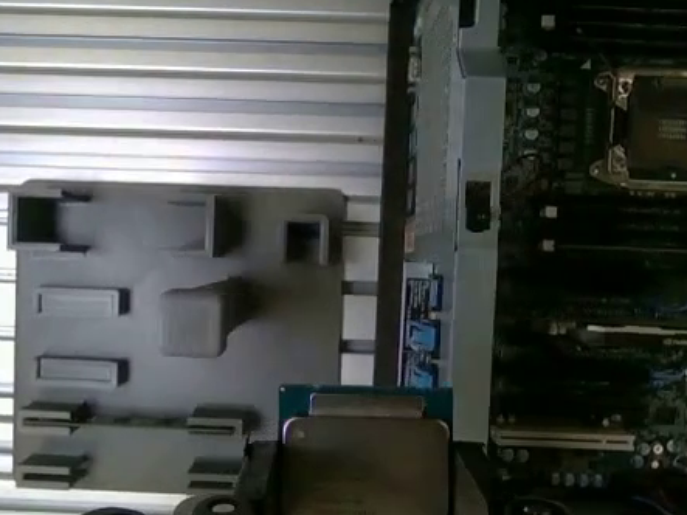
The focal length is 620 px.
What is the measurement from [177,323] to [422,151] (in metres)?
0.163

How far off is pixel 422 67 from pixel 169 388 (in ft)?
0.846

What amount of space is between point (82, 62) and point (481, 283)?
316 mm

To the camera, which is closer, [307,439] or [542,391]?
[307,439]

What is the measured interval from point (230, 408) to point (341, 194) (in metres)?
0.161

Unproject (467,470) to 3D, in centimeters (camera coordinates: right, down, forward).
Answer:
(2.9, 5.0, 14.2)

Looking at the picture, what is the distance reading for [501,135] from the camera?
0.241 metres

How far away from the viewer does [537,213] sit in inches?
15.37

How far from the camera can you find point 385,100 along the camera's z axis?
41.2 cm

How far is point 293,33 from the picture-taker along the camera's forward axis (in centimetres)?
41.1

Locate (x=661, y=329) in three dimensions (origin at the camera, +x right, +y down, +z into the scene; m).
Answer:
(0.166, 0.038, 0.325)

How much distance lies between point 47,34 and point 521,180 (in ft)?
1.077

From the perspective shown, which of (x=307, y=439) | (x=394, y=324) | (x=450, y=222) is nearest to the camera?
(x=307, y=439)

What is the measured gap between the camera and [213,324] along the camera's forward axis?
0.266 m

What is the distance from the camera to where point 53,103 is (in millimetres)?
407

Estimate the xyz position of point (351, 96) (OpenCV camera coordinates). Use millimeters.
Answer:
(5, -106, 412)

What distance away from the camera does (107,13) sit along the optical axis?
1.338ft

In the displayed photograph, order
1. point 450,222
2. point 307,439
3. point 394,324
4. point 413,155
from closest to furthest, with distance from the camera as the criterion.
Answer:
1. point 307,439
2. point 450,222
3. point 413,155
4. point 394,324

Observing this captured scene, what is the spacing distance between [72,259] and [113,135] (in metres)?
0.088

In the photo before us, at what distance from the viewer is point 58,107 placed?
40.7 centimetres

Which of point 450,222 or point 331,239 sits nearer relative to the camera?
point 450,222

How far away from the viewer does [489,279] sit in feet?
0.792

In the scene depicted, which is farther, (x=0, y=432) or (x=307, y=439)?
(x=0, y=432)
